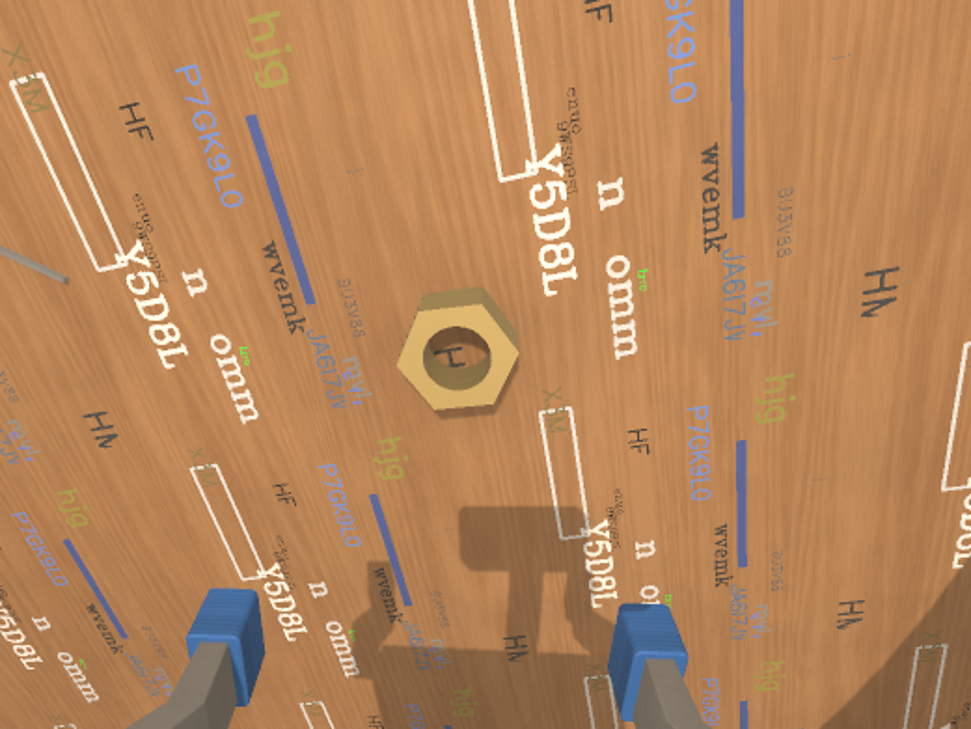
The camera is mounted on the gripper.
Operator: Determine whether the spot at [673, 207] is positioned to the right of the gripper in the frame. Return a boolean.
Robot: true
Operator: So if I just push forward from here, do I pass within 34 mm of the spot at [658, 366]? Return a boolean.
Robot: false
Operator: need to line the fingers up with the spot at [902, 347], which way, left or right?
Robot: right
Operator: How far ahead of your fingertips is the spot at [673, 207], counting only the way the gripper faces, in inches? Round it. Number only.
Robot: 5
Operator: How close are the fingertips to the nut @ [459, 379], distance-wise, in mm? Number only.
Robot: 129
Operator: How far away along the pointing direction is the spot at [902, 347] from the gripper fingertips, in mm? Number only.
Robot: 131
